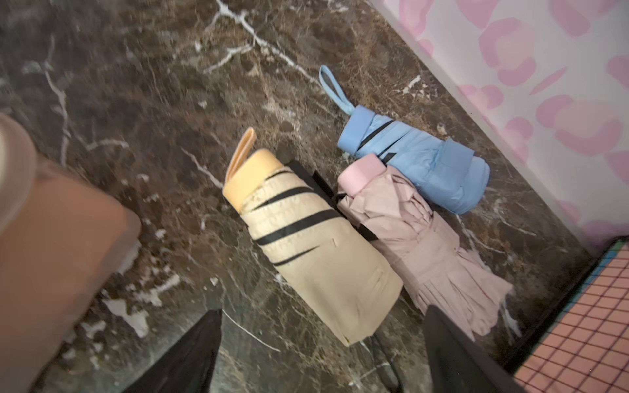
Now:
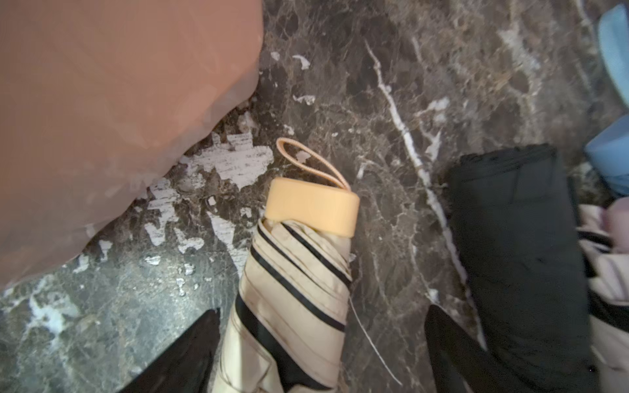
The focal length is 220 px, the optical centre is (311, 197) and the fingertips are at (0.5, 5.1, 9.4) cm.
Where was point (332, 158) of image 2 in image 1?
[180, 224]
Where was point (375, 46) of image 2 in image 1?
[188, 148]
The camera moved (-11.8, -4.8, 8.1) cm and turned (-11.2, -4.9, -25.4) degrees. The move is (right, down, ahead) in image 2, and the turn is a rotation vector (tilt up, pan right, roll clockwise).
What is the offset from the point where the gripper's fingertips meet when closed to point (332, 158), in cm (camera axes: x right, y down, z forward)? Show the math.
In image 1: (180, 224)
Lens distortion: small
With the camera's turn undone = (180, 224) rotated by (11.2, 4.9, 25.4) degrees = (212, 129)
Disparity in x = 212 − 332 = -120 px
Pixels from centre = 212 − 311 = -99 px
Depth = (focal length × move right − pixels from centre × move ahead) ÷ disparity = (220 × (-11.8) − (-99) × 8.1) ÷ (-120) = (-2596 − (-801.9)) ÷ (-120) = -1794.1 ÷ (-120) = 15.0 cm
Right of the camera ≈ 1.4 cm
Down from the camera ≈ -2.5 cm
Offset = (right, down, depth) − fingertips = (1.4, -2.5, 15.0) − (0.5, 5.1, 9.4) = (0.9, -7.6, 5.6) cm
Is that point where the fingertips would close? no
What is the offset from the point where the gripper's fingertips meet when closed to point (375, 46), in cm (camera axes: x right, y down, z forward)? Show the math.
In image 1: (188, 148)
Lens distortion: small
With the camera's turn undone = (188, 148) rotated by (11.2, 4.9, 25.4) degrees = (245, 57)
Disparity in x = 245 − 375 = -130 px
Pixels from centre = 245 − 311 = -66 px
Depth = (focal length × move right − pixels from centre × move ahead) ÷ disparity = (220 × (-11.8) − (-66) × 8.1) ÷ (-130) = (-2596 − (-534.6)) ÷ (-130) = -2061.4 ÷ (-130) = 15.9 cm
Right of the camera ≈ 4.6 cm
Down from the camera ≈ -10.2 cm
Offset = (right, down, depth) − fingertips = (4.6, -10.2, 15.9) − (0.5, 5.1, 9.4) = (4.1, -15.3, 6.5) cm
Is that point where the fingertips would close? no
